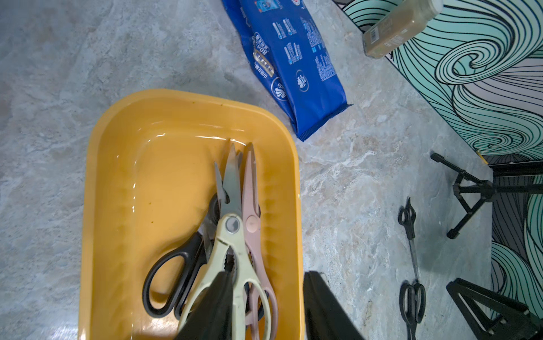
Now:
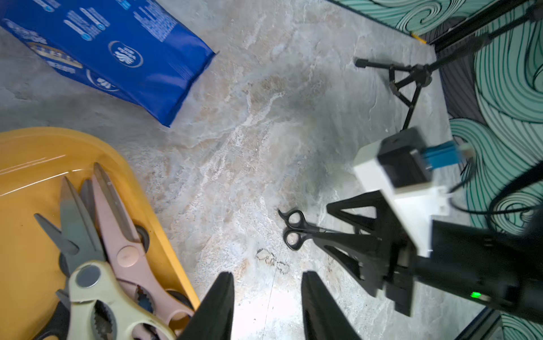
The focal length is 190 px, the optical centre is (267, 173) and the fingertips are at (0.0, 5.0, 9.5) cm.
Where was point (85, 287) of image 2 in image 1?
[229, 232]
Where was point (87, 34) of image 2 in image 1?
[291, 60]
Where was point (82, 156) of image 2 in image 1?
[251, 135]
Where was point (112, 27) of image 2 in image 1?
[302, 61]
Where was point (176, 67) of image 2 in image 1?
[322, 103]
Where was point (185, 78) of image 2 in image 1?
[324, 112]
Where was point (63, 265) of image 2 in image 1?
[212, 207]
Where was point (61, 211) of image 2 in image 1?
[226, 167]
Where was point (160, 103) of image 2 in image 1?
[304, 122]
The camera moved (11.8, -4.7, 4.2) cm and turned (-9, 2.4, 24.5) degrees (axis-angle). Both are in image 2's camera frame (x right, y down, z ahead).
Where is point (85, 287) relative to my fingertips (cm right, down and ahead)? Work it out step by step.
In image 1: (229, 232)
Lens distortion: small
With the camera's turn undone = (229, 232) rotated by (9, -2.4, -24.5) degrees = (243, 213)
Shift in x = 243 − 85 = 158 px
Pixels from centre = 243 − 267 = -24 px
Depth = (focal length × move right − pixels from centre × move ahead) ÷ shift = (190 × 11.8 − (-24) × 4.2) ÷ 158 = (2242 − (-100.8)) ÷ 158 = 2342.8 ÷ 158 = 14.8 cm
Right of the camera ≈ -14.2 cm
Down from the camera ≈ 8.3 cm
From the fingertips = (right, down, depth) − fingertips = (-14.2, 8.3, 14.8) − (0.0, 5.0, 9.5) = (-14.2, 3.3, 5.3) cm
Between the fingers? no
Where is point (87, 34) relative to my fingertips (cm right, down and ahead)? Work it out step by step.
In image 1: (291, 60)
Lens distortion: small
With the camera's turn undone = (291, 60) rotated by (9, -2.4, -24.5) degrees = (224, 18)
Shift in x = 224 − 87 = 137 px
Pixels from centre = 224 − 267 = -43 px
Depth = (focal length × move right − pixels from centre × move ahead) ÷ shift = (190 × 11.8 − (-43) × 4.2) ÷ 137 = (2242 − (-180.6)) ÷ 137 = 2422.6 ÷ 137 = 17.7 cm
Right of the camera ≈ -16.8 cm
Down from the camera ≈ -12.1 cm
From the fingertips = (right, down, depth) − fingertips = (-16.8, -12.1, 17.7) − (0.0, 5.0, 9.5) = (-16.8, -17.1, 8.2) cm
Between the fingers? no
